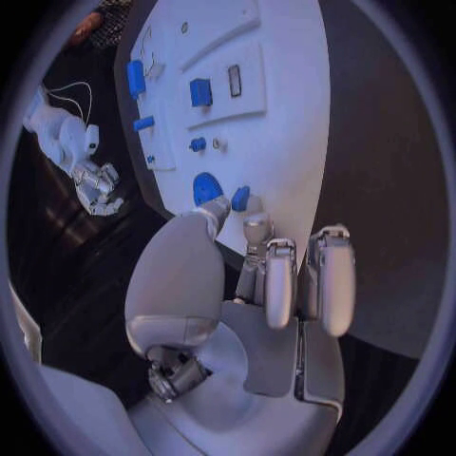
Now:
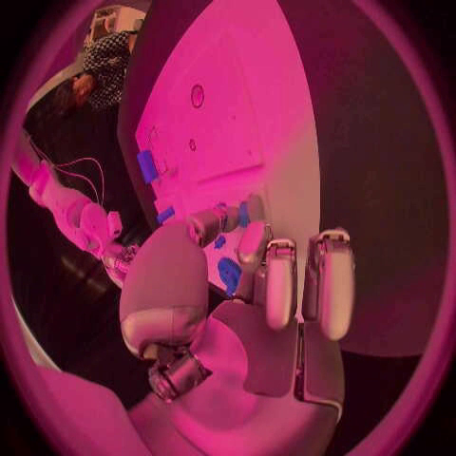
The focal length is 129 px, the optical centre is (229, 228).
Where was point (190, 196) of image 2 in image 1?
[174, 94]
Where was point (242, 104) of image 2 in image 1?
out of view
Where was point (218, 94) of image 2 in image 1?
out of view
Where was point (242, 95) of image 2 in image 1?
out of view
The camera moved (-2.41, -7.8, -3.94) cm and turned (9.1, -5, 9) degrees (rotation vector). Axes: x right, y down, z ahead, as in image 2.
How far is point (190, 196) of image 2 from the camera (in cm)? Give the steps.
Same point in image 1: (174, 94)
Lens distortion: too large to triangulate
Estimated depth ~ 21.5 cm
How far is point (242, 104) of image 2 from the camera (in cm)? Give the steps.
Same point in image 1: out of view, so can't triangulate
Estimated depth ~ 10.1 cm
